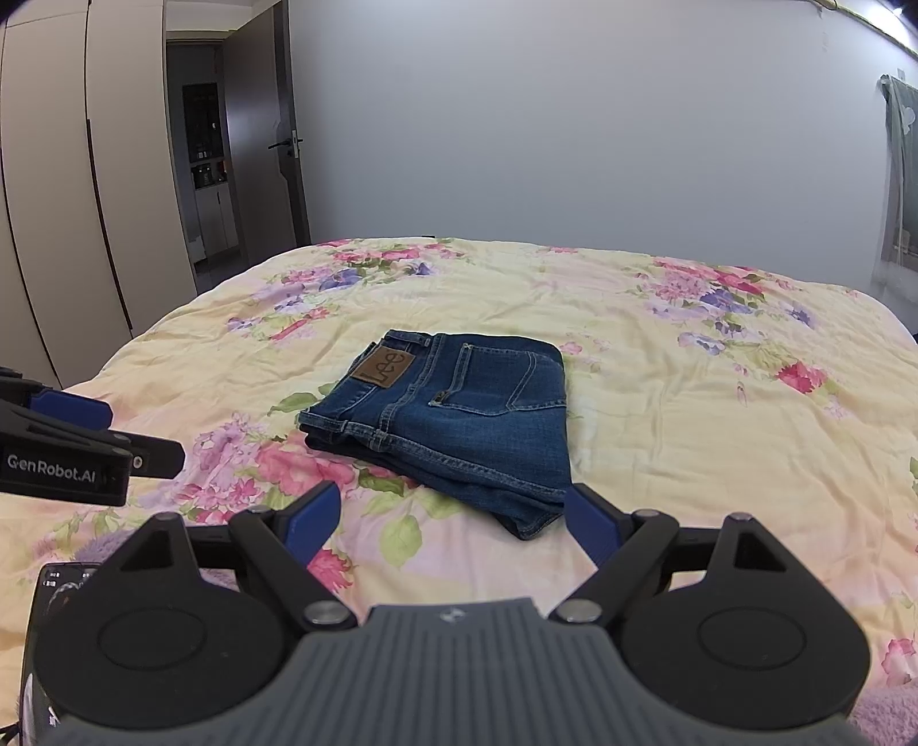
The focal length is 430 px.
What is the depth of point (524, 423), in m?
0.40
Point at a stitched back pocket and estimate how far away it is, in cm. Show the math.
Position in the image: (492, 381)
Endpoints: (453, 376), (564, 390)
Apparent span = √((564 - 453)² + (390 - 376)²) = 112 px
Physical span ≈ 12.5 cm
Distance = focal length × physical span / apparent span = 430 × 12.5 / 112 = 48.0 cm
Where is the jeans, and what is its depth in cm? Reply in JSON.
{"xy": [473, 420], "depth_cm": 39.8}
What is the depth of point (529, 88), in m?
1.68
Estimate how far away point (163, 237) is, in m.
1.52
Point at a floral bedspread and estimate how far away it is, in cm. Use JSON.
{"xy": [722, 389], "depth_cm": 47.1}
